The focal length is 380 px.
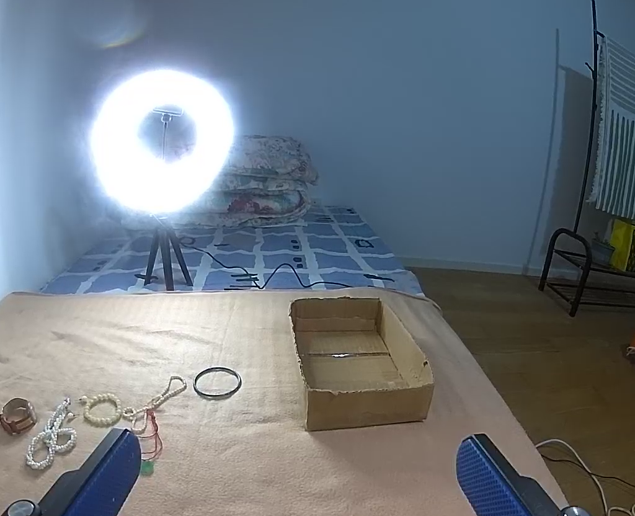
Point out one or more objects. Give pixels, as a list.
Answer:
- rack (590,137)

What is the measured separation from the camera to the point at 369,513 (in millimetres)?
325

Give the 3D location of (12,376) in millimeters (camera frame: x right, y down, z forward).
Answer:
(-503, 172, 459)

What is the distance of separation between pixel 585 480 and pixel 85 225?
5.478 feet

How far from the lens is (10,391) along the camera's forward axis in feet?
1.390

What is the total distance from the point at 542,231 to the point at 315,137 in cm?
147.6

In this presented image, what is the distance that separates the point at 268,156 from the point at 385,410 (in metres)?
1.045

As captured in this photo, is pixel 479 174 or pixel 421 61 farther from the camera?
pixel 479 174

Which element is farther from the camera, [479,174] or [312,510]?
[479,174]

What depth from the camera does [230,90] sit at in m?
1.657

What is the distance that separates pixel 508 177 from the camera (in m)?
1.963

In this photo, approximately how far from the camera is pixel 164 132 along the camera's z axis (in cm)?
73.7

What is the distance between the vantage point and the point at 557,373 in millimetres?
1147

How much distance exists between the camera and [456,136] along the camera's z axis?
1.861m

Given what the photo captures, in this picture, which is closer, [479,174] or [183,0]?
[183,0]

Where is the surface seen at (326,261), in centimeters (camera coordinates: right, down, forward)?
(2.5, 0.9, 108.0)

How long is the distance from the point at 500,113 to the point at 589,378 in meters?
1.415

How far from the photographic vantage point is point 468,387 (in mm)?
549
